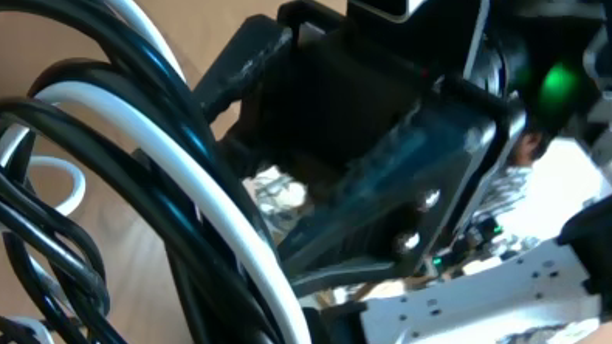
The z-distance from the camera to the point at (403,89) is 166 mm.
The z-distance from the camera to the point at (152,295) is 503 mm.
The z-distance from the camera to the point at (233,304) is 70 mm.
